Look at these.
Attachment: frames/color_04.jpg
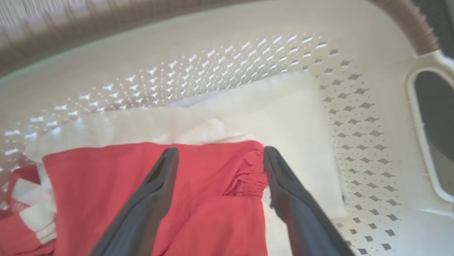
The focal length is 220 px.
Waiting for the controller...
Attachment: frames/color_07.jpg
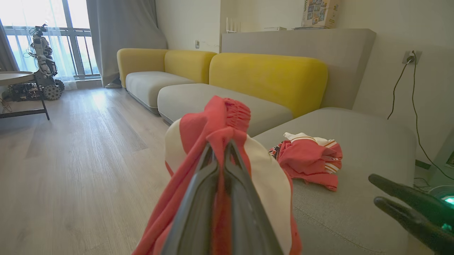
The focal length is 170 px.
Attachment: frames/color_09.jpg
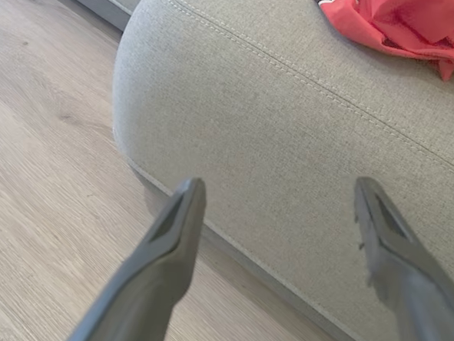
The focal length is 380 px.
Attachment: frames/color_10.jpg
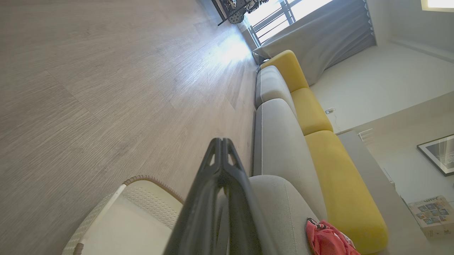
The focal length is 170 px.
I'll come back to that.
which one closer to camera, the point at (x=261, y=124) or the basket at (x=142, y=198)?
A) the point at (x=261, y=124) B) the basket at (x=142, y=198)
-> B)
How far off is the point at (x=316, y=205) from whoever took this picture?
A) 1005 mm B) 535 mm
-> A)
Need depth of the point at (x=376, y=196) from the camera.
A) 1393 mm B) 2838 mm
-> A)
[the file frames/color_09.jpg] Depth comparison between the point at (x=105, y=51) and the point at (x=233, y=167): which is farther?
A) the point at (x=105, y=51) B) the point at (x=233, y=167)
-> A)
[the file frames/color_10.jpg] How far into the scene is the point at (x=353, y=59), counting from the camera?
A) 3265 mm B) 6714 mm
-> A)
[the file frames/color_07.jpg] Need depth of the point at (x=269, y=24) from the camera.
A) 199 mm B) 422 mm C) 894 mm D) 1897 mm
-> D)
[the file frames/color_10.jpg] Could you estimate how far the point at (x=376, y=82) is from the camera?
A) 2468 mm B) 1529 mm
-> A)
